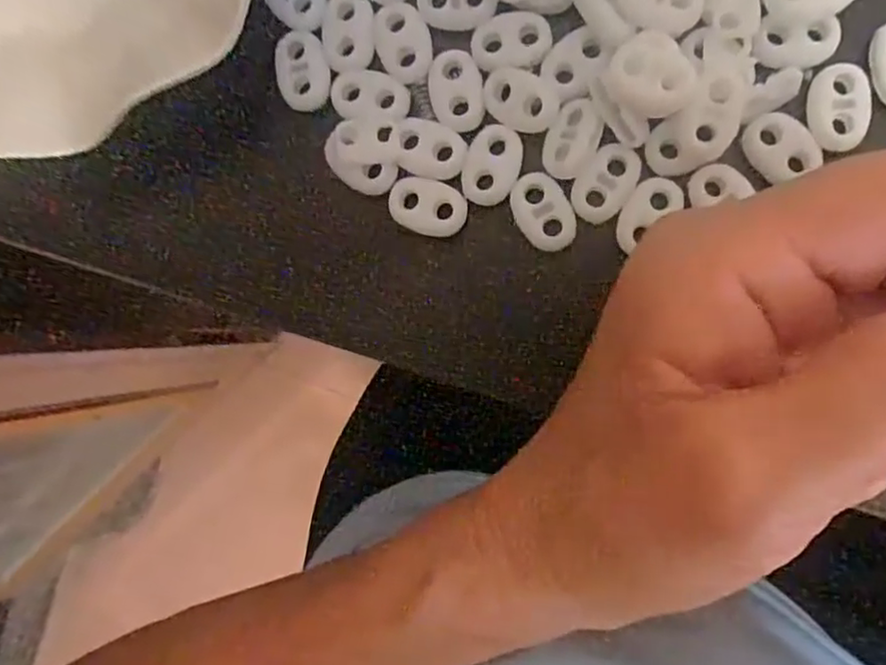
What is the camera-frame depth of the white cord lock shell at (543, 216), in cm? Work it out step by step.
Edges: (523, 175), (561, 250)
Actual size parallel to the image plane: about 2.3 cm
Size in pixels = sqrt((561 - 523)^2 + (250 - 175)^2) = 84 px
Focal length: about 660 px
Distance from the camera = focal length * actual size / size in pixels = 660 * 2.3 / 84 = 18.1 cm
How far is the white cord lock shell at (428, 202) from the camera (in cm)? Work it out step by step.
Edges: (387, 206), (467, 206)
Actual size parallel to the image plane: about 2.2 cm
Size in pixels = 467 - 387 = 80 px
Distance from the camera = focal length * actual size / size in pixels = 660 * 2.2 / 80 = 18.2 cm
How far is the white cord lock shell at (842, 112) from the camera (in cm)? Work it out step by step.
Edges: (838, 63), (838, 152)
Actual size parallel to the image plane: about 2.3 cm
Size in pixels = 152 - 63 = 89 px
Distance from the camera = focal length * actual size / size in pixels = 660 * 2.3 / 89 = 17.1 cm
